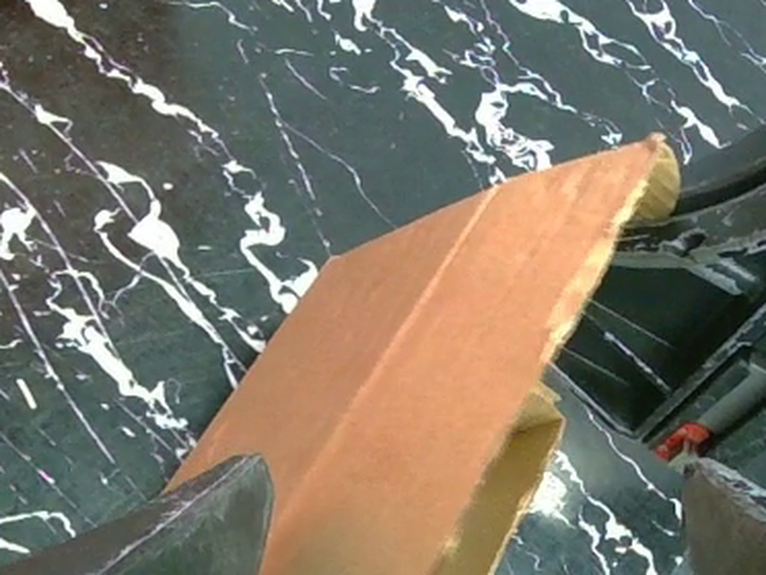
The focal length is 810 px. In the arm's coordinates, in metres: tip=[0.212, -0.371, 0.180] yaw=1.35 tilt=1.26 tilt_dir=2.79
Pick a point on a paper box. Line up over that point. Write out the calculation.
Paper box: pixel (398, 411)
Spot straight below the gripper: (470, 476)
Error right in the picture ≈ -0.009 m
Error up in the picture ≈ 0.016 m
Picture right, in the arm's axes = (cos(yaw), sin(yaw)) = (cos(1.35), sin(1.35)) = (0.219, 0.976)
Picture up, in the arm's axes = (-sin(yaw), cos(yaw)) = (-0.976, 0.219)
Move = error right × picture right + error up × picture up = -0.009 × (0.219, 0.976) + 0.016 × (-0.976, 0.219) = (-0.018, -0.005) m
New position = tip + move = (0.212, -0.371) + (-0.018, -0.005) = (0.194, -0.376) m
Distance to move = √((-0.018)² + (-0.005)²) = 0.019 m
Lined up before the move (within 0.02 m)? 0.019 < 0.02, so yes
